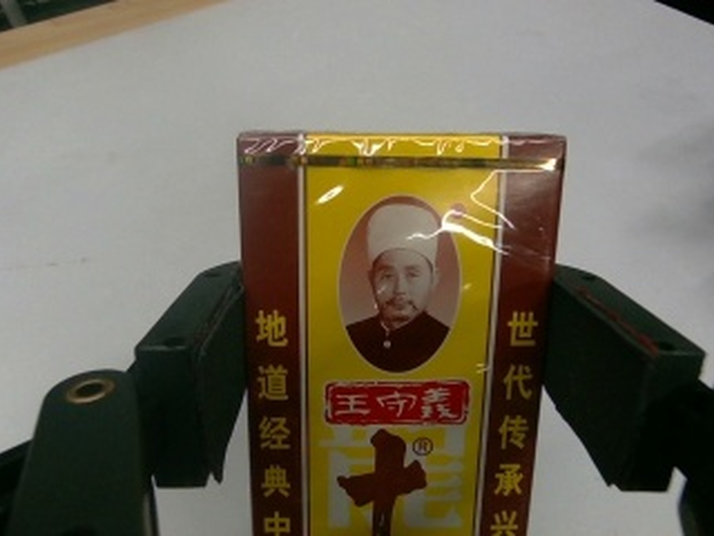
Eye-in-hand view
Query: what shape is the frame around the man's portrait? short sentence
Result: The portrait frame is an oval.
Query: distance from camera to the box located at column 398, row 336? Roughly is fine.
Result: approximately 8 cm
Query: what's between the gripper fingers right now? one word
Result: Box
Query: From the camera, how far is pixel column 494, row 298? Roughly is fine.
Result: approximately 8 cm
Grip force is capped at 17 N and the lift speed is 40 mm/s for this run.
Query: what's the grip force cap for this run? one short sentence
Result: The grip force cap is 17 N.
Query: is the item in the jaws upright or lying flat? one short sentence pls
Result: It's upright.
Query: What's the length of the vector from pixel column 670, row 289 to the box located at column 398, row 336? Roughly is fine.
Result: approximately 19 cm
